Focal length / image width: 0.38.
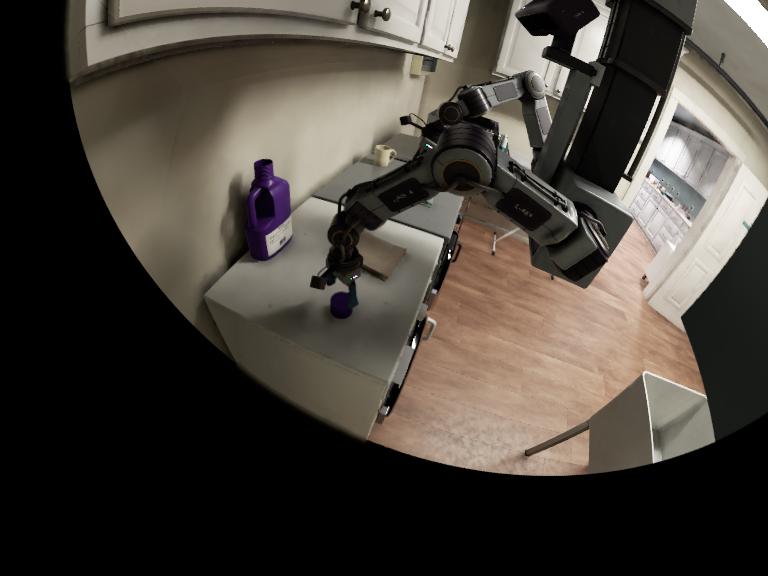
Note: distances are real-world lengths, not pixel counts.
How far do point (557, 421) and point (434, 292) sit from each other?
1.157 metres

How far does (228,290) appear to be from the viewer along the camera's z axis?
716 mm

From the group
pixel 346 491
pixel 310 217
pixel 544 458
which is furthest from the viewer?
pixel 544 458

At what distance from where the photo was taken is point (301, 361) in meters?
0.703

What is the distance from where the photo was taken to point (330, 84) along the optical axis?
905mm

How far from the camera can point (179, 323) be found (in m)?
0.017

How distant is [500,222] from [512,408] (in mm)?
1880

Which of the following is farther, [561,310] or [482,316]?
[561,310]

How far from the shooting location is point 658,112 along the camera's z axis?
0.332 m

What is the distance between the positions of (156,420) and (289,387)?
59.2 cm

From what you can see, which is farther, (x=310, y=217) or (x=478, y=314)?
(x=478, y=314)

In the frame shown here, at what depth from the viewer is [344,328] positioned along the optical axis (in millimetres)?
695

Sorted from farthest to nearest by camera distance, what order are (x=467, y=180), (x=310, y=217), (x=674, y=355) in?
1. (x=674, y=355)
2. (x=310, y=217)
3. (x=467, y=180)

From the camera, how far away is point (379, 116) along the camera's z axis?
4.924 feet

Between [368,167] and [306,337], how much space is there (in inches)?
39.91

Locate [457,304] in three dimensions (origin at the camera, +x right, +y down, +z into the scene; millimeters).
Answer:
(515, 116, 1982)

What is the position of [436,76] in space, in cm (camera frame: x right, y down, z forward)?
(45.0, -181.3, 199.4)

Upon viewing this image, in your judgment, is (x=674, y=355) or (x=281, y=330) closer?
(x=281, y=330)

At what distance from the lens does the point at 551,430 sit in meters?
1.381

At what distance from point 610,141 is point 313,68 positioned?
90.2 cm

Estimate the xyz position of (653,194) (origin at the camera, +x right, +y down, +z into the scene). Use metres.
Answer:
(5.156, -1.789, 3.619)

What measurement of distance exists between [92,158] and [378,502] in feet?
2.025

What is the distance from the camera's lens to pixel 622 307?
7.498ft
